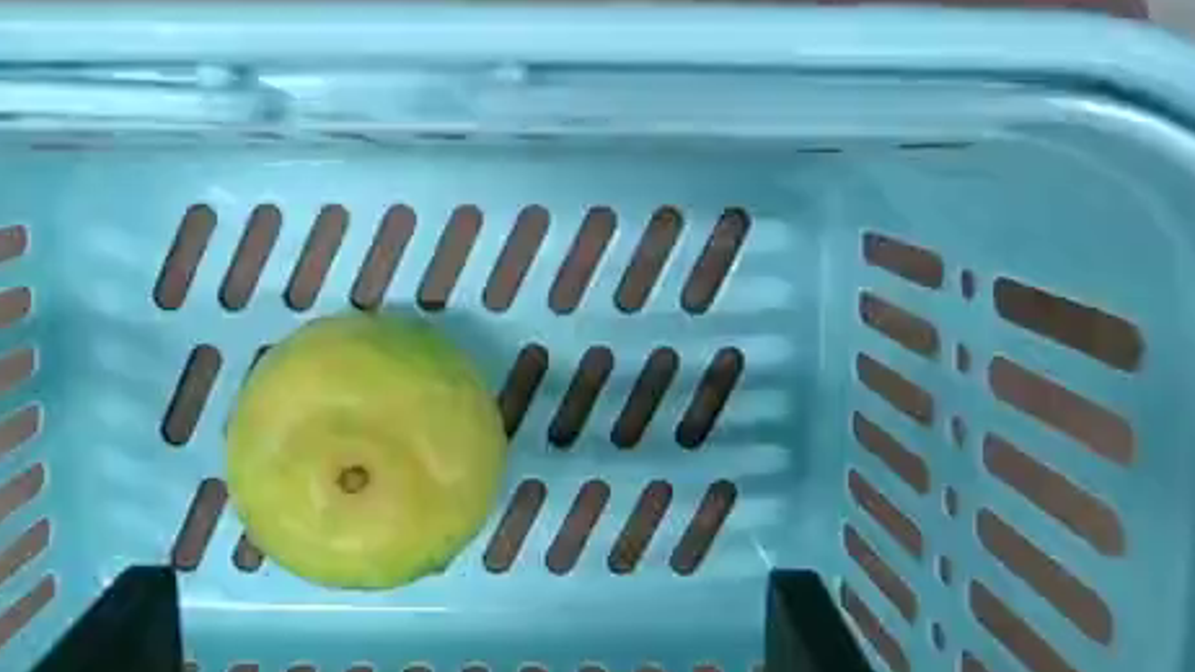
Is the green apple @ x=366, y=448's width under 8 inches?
Yes.
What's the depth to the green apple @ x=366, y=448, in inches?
Roughly 10.8 inches.
